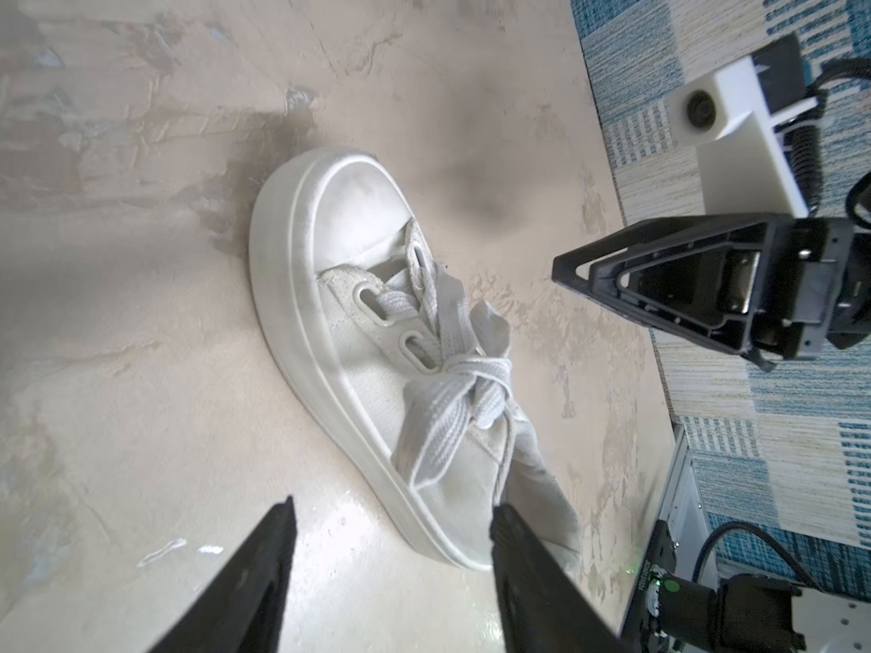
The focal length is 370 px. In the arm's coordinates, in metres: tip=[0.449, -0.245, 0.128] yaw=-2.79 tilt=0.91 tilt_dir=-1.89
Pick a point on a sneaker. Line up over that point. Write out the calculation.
Sneaker: pixel (394, 363)
Going straight down, the gripper lands at: (248, 468)
Error right in the image: about 0.048 m
Error up in the image: about 0.045 m
Image right, in the arm's axes = (cos(yaw), sin(yaw)) = (cos(-2.79), sin(-2.79)) = (-0.939, -0.344)
Image up, in the arm's axes = (-sin(yaw), cos(yaw)) = (0.344, -0.939)
Move = error right * image right + error up * image up = 0.048 * (-0.939, -0.344) + 0.045 * (0.344, -0.939) = (-0.030, -0.059) m
New position = tip + move = (0.449, -0.245) + (-0.030, -0.059) = (0.419, -0.304) m
Distance to move = sqrt((-0.030)^2 + (-0.059)^2) = 0.066 m
Already lined up (within 0.02 m)? 0.066 >= 0.02, so no
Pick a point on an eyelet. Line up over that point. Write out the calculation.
Eyelet: pixel (365, 287)
Going straight down, the gripper lands at: (248, 468)
Error right in the image: about 0.031 m
Error up in the image: about 0.078 m
Image right, in the arm's axes = (cos(yaw), sin(yaw)) = (cos(-2.79), sin(-2.79)) = (-0.939, -0.344)
Image up, in the arm's axes = (-sin(yaw), cos(yaw)) = (0.344, -0.939)
Move = error right * image right + error up * image up = 0.031 * (-0.939, -0.344) + 0.078 * (0.344, -0.939) = (-0.002, -0.084) m
New position = tip + move = (0.449, -0.245) + (-0.002, -0.084) = (0.447, -0.329) m
Distance to move = sqrt((-0.002)^2 + (-0.084)^2) = 0.084 m
Already lined up (within 0.02 m)? 0.084 >= 0.02, so no
